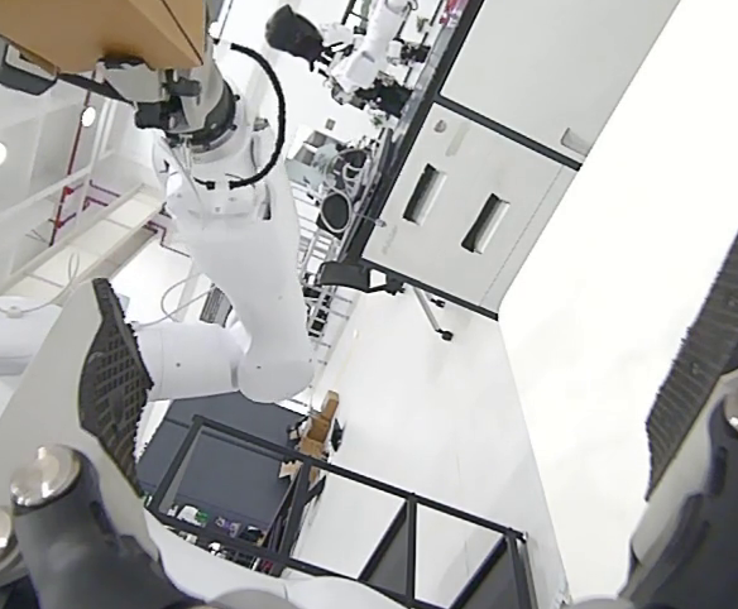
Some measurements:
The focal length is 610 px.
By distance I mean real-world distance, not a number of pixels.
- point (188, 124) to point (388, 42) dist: 1.778 m
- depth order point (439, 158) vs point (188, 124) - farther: Point (439, 158)
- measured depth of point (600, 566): 0.482 m
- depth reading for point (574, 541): 0.525 m
